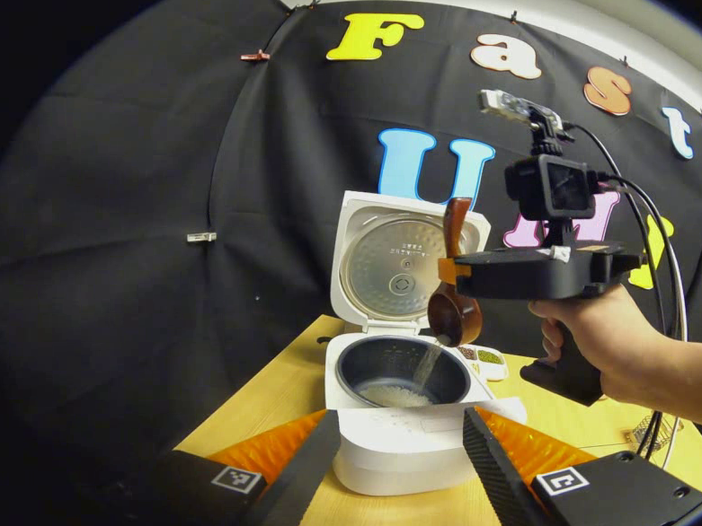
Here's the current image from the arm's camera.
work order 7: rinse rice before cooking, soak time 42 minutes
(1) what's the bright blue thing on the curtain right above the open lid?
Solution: it's a big cut-out letter u.
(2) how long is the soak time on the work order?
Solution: the soak time is 42 minutes.
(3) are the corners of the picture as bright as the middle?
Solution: no, the corners on the left side are much darker than the middle.
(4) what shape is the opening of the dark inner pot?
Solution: round
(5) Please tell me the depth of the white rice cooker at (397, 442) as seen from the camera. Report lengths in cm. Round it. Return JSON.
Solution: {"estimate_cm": 21}
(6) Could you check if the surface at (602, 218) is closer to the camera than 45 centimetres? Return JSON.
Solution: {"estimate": false}
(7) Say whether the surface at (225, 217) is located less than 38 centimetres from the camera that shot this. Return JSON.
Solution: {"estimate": false}
